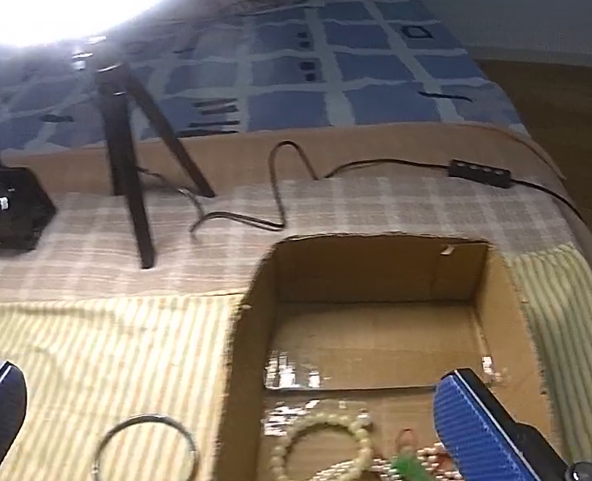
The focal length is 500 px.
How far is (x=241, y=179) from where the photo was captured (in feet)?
1.706

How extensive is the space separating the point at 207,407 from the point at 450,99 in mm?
566

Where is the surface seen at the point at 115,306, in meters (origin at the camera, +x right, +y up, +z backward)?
(-0.145, -0.055, -0.380)

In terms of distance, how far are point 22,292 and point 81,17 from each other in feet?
0.826

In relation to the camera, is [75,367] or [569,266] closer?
[75,367]

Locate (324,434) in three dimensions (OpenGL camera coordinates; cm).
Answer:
(2.1, -12.3, -29.6)

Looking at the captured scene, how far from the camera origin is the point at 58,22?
12.87 inches

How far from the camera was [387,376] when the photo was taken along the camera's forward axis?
12.75 inches

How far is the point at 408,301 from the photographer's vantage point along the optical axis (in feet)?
1.219

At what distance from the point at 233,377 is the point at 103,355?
13.5 cm

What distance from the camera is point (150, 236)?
0.438 meters

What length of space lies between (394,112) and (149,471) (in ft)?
1.767

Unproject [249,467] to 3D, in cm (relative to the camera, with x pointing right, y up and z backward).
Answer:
(-2.4, -13.4, -26.8)

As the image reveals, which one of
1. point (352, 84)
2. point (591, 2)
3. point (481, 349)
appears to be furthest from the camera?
point (591, 2)

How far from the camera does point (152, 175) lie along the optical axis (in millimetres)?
536

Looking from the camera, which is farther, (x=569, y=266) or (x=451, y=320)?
(x=569, y=266)

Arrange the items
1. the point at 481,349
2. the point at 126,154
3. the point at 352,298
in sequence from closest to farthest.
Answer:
the point at 481,349
the point at 352,298
the point at 126,154

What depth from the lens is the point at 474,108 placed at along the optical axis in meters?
0.655

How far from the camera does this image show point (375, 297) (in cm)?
37.1

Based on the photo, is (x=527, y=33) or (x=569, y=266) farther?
(x=527, y=33)

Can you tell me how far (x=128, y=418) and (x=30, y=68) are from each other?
929 millimetres

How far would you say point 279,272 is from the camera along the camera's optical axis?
0.358m

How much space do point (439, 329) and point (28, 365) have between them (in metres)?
0.317
